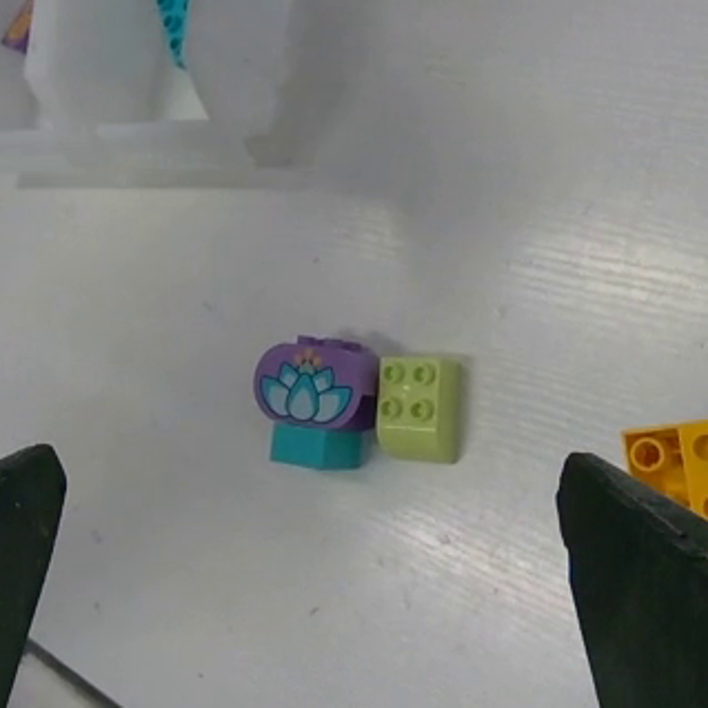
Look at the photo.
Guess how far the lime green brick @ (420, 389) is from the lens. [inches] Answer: 15.4 inches.
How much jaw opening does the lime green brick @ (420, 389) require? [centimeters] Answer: 3.7 centimeters.
